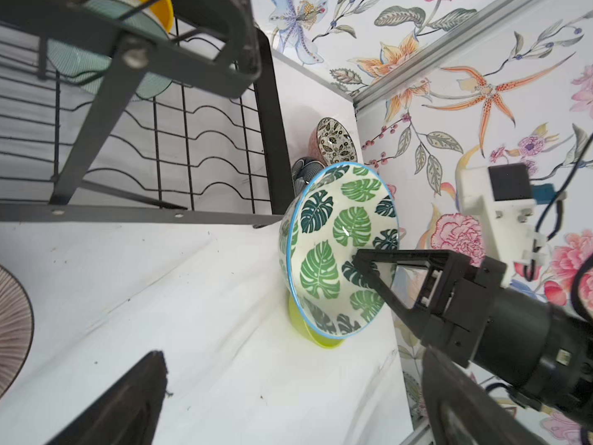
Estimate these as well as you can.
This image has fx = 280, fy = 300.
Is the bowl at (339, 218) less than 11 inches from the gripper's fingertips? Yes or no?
yes
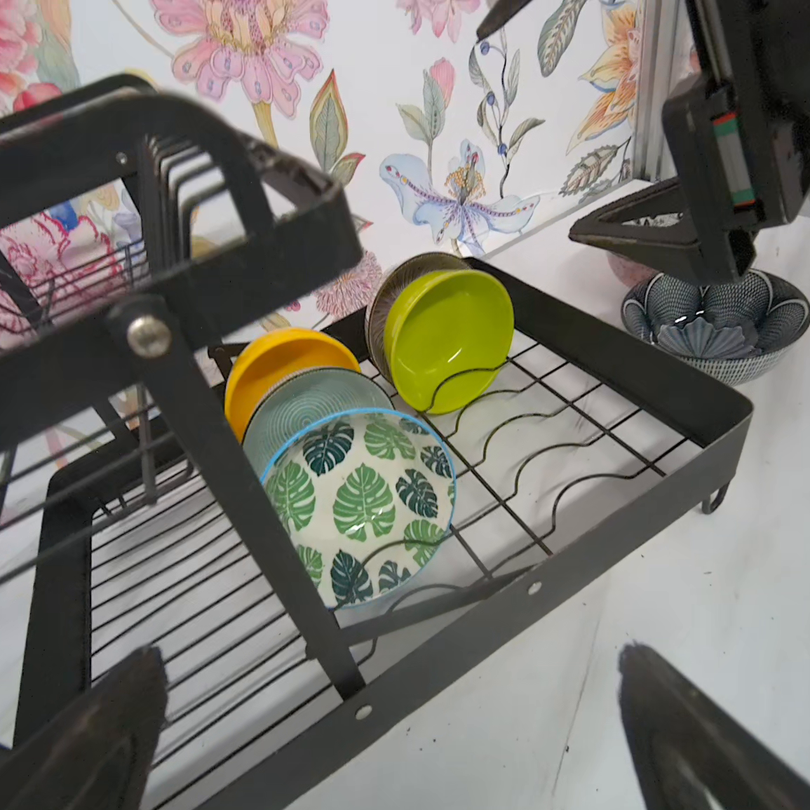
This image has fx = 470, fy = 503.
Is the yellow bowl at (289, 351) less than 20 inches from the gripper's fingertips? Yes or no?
yes
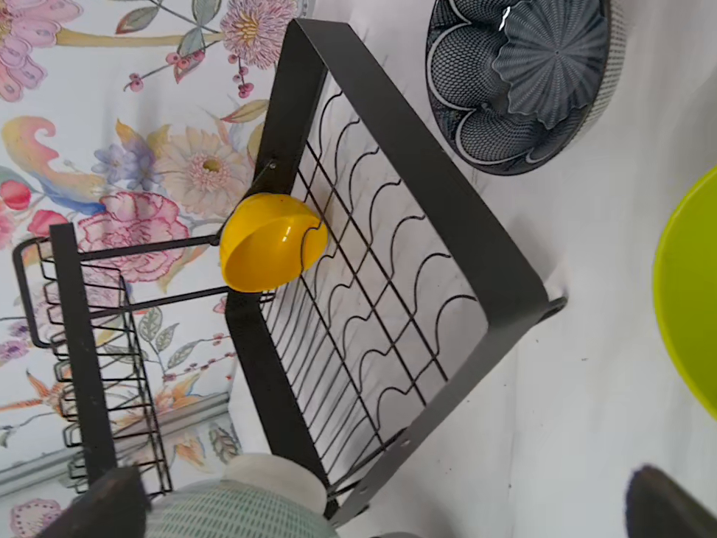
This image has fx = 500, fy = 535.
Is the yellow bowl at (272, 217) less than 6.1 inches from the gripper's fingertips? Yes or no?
no
